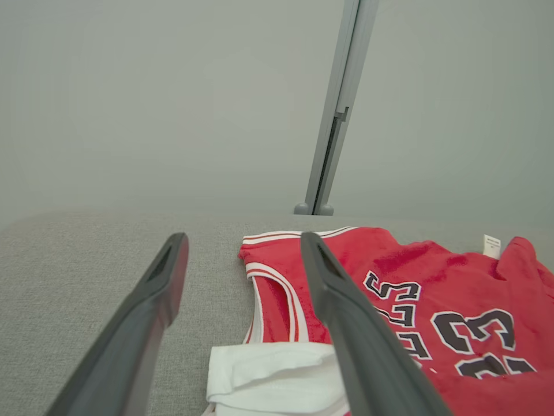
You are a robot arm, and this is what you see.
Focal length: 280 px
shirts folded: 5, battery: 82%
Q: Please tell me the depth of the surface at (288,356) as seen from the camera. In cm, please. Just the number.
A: 18.7
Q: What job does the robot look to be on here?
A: Handling or folding laundry
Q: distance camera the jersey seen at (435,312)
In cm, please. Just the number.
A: 28.2
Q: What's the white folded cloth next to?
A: It's next to the red clothing with the black and white lettering.
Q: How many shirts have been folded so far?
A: 5 shirts
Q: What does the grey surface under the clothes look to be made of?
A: Woven grey fabric
